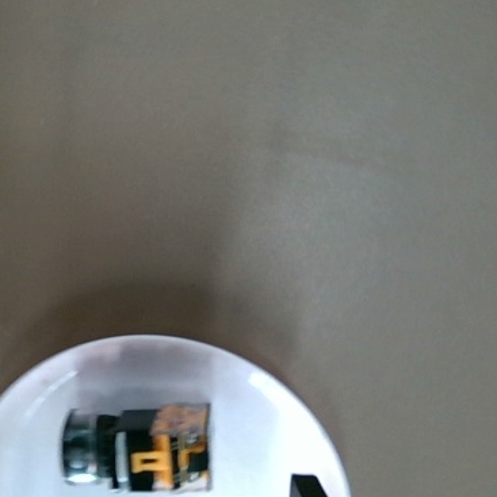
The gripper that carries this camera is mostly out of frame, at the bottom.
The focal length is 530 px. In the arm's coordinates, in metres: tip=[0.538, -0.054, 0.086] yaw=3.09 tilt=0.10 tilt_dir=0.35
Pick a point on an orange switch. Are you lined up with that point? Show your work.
Orange switch: pixel (140, 447)
Where the gripper would land: (166, 399)
Offset right in the image ≈ -0.008 m
Offset up in the image ≈ -0.012 m
Image right, in the arm's axes = (cos(yaw), sin(yaw)) = (cos(3.09), sin(3.09)) = (-0.999, 0.052)
Image up, in the arm's axes = (-sin(yaw), cos(yaw)) = (-0.052, -0.999)
Move = offset right × image right + offset up × image up = -0.008 × (-0.999, 0.052) + (-0.012) × (-0.052, -0.999) = (0.009, 0.012) m
New position = tip + move = (0.538, -0.054) + (0.009, 0.012) = (0.547, -0.042) m
Length of the move = √(0.009² + 0.012²) = 0.015 m
Lined up (within 0.02 m)? 0.015 < 0.02, so yes
